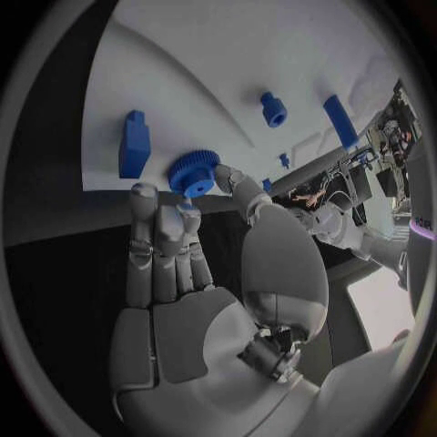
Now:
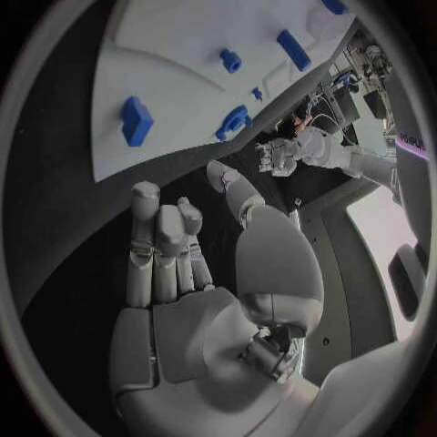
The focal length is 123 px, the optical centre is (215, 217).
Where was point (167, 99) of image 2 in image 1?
[180, 131]
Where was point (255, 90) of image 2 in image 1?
[283, 156]
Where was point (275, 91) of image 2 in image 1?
[301, 161]
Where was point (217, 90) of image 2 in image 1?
[244, 142]
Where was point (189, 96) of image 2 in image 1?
[210, 138]
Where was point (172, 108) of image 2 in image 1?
[186, 145]
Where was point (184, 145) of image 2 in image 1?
hidden
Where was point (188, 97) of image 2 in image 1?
[209, 139]
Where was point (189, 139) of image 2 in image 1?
hidden
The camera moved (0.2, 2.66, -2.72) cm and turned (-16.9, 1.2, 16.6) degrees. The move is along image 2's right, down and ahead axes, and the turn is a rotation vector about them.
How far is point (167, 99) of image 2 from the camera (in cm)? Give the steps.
In image 1: (180, 131)
Lens distortion: too large to triangulate
Depth ≈ 8.8 cm
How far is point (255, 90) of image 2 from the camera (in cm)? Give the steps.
In image 1: (283, 156)
Lens distortion: too large to triangulate
Depth ≈ 16.5 cm
